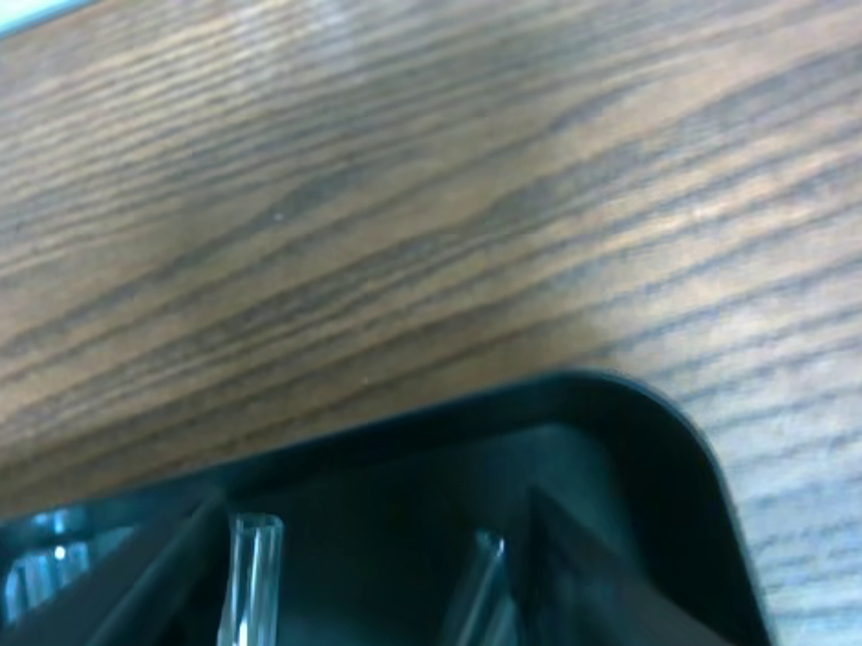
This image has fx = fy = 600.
fingertip-to-black tray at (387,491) distance - 48 millimeters
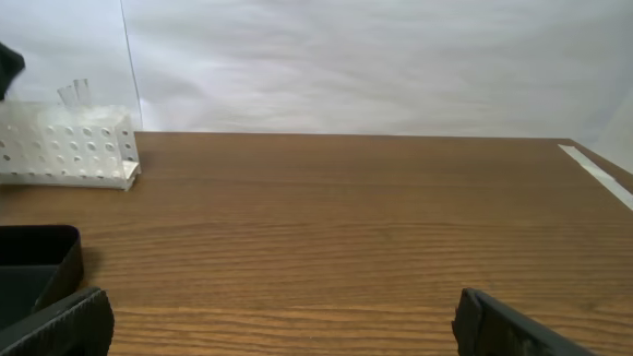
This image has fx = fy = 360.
fingertip-to-black tray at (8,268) distance - 355 millimeters
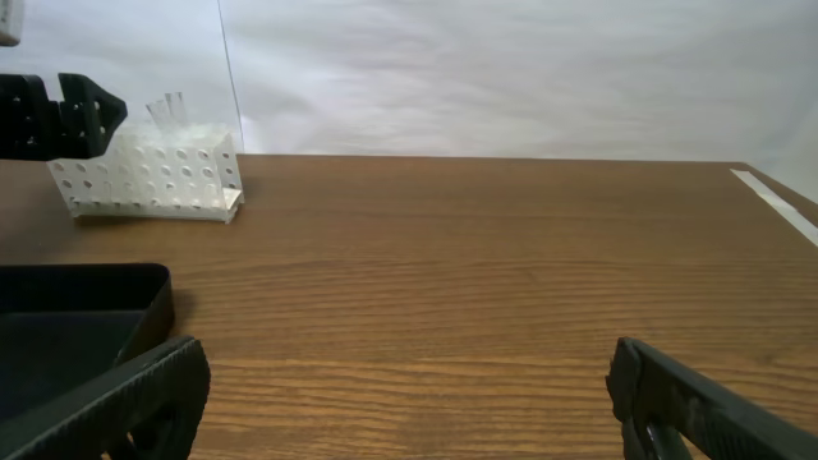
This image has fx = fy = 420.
fingertip-to-black tray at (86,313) distance - 355 millimeters
